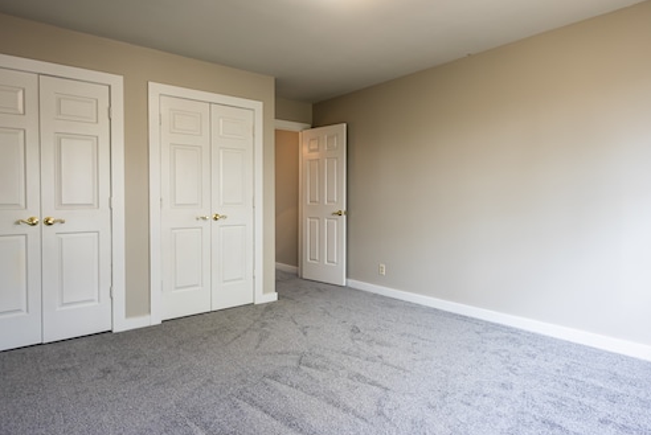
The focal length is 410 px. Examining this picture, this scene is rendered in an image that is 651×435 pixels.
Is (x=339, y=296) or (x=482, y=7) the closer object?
(x=482, y=7)

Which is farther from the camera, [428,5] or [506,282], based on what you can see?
[506,282]

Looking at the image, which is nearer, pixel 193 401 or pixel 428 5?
pixel 193 401

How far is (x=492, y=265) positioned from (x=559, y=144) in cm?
119

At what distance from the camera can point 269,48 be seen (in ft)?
12.4

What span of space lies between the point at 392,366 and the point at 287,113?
13.2 ft

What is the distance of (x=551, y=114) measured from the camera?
3314mm

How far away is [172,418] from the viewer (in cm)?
214

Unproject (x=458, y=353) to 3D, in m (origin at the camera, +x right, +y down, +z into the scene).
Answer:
(0.99, 1.01, 2.94)

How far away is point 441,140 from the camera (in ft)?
13.8

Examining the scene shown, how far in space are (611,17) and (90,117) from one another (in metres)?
4.11

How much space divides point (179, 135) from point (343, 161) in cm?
205

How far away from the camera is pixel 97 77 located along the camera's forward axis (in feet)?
11.7

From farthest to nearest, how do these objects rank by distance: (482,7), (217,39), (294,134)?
(294,134) > (217,39) > (482,7)

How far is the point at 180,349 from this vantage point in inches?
124

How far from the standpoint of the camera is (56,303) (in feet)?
11.1

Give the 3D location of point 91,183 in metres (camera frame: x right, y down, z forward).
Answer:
(-1.92, -0.28, 3.54)

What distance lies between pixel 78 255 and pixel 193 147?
4.54 feet

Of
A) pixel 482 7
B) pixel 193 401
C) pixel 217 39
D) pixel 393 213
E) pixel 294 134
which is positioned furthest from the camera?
pixel 294 134

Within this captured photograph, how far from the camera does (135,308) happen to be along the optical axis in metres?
3.75

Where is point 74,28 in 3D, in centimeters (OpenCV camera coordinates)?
(-196, -148, 342)

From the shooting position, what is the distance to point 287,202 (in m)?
6.75

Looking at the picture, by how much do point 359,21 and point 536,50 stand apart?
1.53 metres
